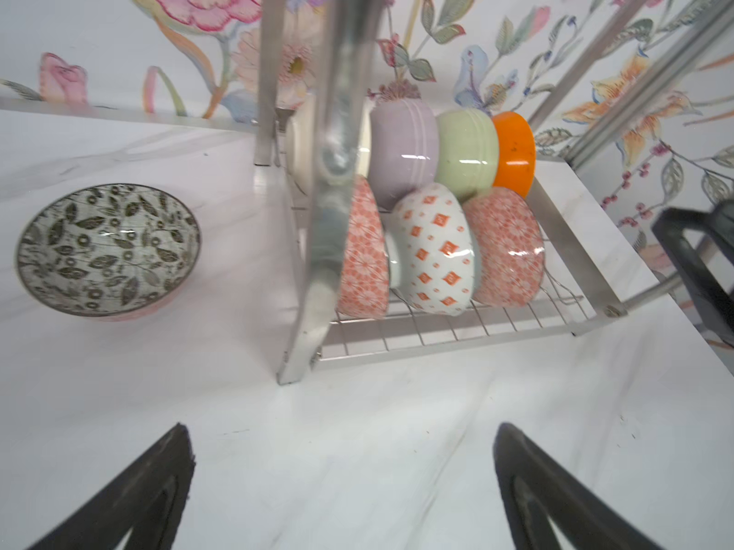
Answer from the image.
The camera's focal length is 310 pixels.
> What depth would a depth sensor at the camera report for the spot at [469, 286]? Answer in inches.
Roughly 10.0 inches
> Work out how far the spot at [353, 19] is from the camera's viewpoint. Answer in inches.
Roughly 4.2 inches
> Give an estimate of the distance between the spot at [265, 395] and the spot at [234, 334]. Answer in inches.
Roughly 2.3 inches
